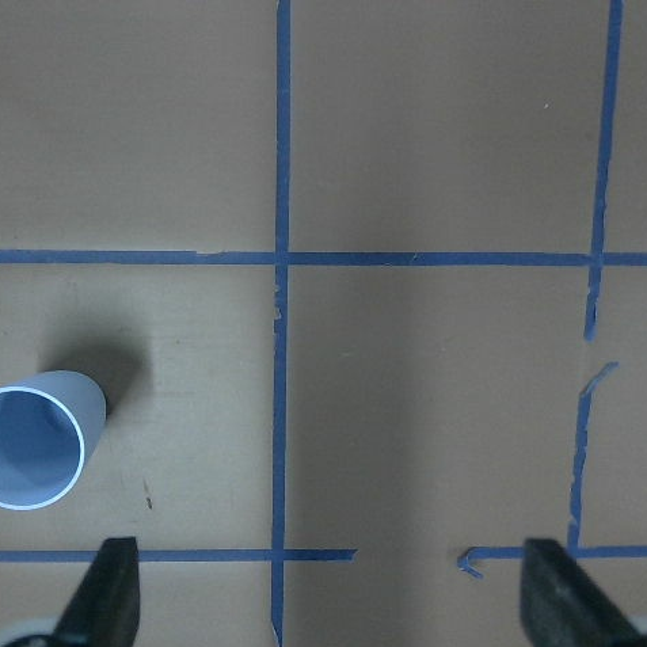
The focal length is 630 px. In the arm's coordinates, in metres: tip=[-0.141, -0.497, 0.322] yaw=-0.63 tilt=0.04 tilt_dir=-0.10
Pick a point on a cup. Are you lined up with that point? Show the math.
Cup: pixel (19, 449)
Going straight down, the gripper lands at: (282, 362)
Gap right in the picture ≈ -0.188 m
Gap up in the picture ≈ -0.051 m
Picture right, in the arm's axes = (cos(yaw), sin(yaw)) = (cos(-0.63), sin(-0.63)) = (0.808, -0.589)
Picture up, in the arm's axes = (-sin(yaw), cos(yaw)) = (0.589, 0.808)
Move = gap right × picture right + gap up × picture up = -0.188 × (0.808, -0.589) + (-0.051) × (0.589, 0.808) = (-0.182, 0.070) m
New position = tip + move = (-0.141, -0.497) + (-0.182, 0.070) = (-0.323, -0.427) m
Length of the move = √((-0.182)² + 0.070²) = 0.195 m
Lined up (within 0.02 m)? 0.195 ≥ 0.02, so no
